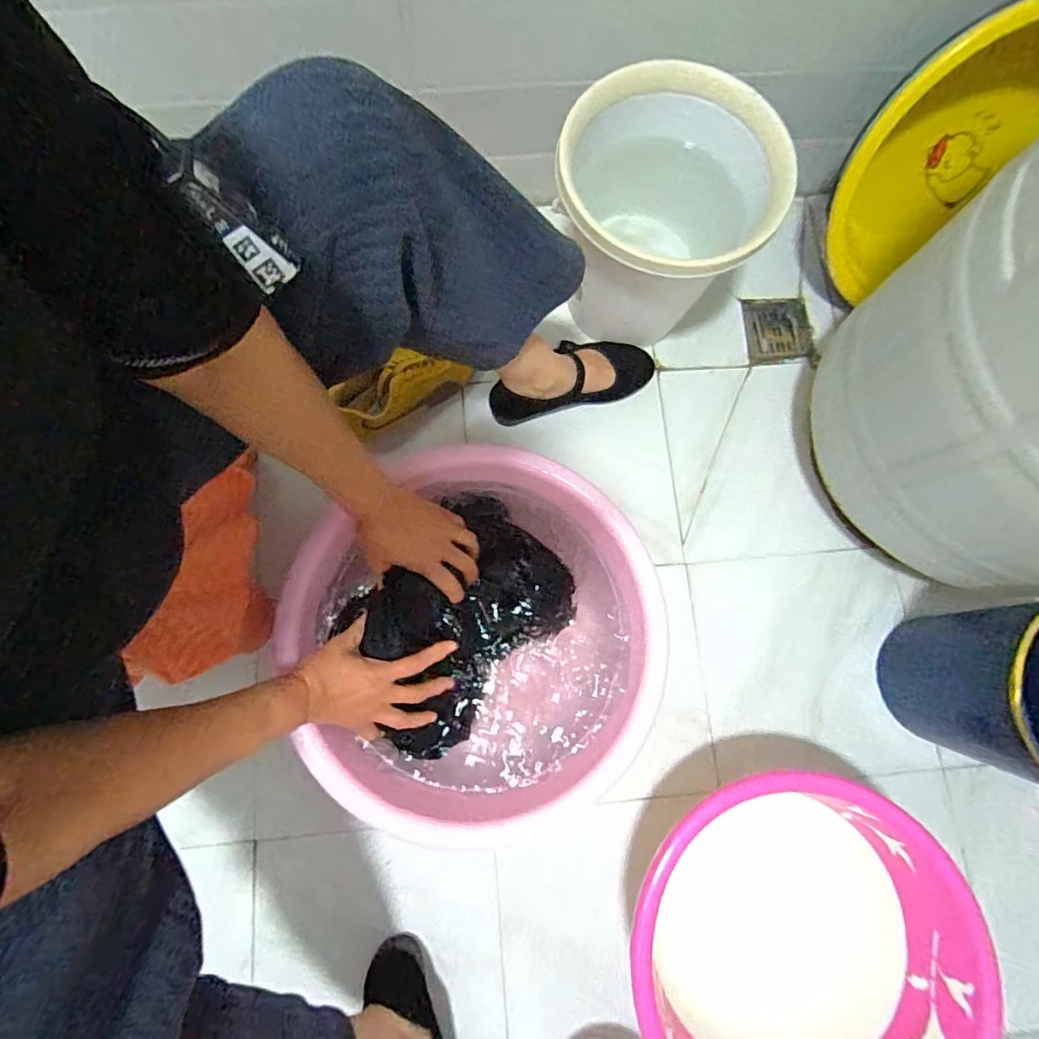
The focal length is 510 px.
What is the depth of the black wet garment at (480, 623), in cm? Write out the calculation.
Edges: (555, 554), (386, 739)
Actual span ≈ 28.7 cm
Span in the image = √((555 − 386)² + (739 − 554)²) = 251 px
Depth = focal length × actual span / span in the image = 510 × 28.7 / 251 = 58.3 cm
